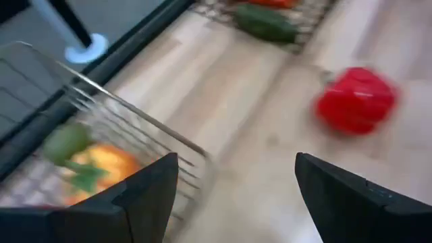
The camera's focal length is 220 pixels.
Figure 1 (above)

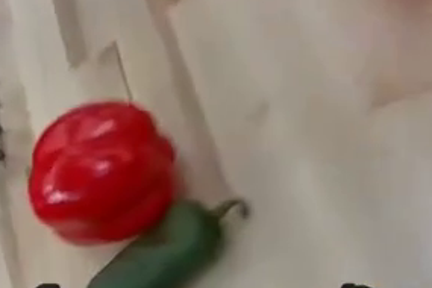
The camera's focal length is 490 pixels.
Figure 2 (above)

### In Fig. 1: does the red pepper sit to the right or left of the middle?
Right

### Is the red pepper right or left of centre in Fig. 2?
Left

